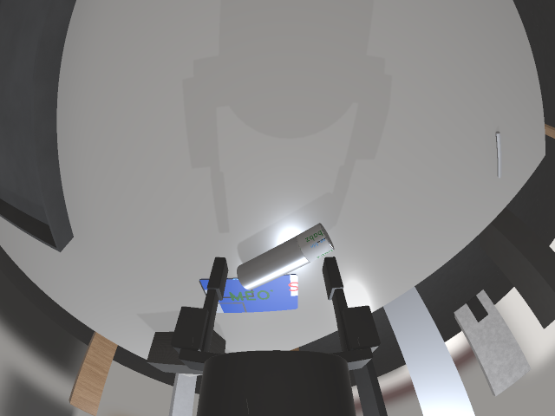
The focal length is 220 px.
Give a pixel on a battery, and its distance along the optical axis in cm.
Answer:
[285, 257], 14.1 cm

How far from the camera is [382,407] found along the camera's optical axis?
4.358 ft

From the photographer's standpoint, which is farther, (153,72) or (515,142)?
(515,142)

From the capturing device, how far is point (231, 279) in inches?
6.92

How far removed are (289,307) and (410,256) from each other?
0.418ft

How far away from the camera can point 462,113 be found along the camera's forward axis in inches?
4.32

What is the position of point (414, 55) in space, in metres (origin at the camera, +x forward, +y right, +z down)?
(0.093, 0.084, -0.094)

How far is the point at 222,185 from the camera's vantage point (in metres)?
0.133

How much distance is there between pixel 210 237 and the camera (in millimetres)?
153

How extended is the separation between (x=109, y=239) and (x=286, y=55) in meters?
0.195

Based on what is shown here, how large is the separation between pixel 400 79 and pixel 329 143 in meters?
0.063

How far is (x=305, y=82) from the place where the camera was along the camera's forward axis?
10.4 cm

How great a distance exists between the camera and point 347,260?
6.78 inches

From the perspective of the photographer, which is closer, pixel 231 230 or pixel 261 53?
pixel 261 53

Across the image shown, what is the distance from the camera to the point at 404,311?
1.113 meters

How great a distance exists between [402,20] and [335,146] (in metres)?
0.096

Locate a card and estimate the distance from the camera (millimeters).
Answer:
(258, 297), 190 millimeters

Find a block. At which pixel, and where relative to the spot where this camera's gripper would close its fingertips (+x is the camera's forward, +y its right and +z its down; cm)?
(170, 357), offset (5.2, -12.6, 13.9)

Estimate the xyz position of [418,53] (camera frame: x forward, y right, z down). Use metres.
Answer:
(0.092, 0.087, -0.096)

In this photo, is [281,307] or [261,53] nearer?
[261,53]
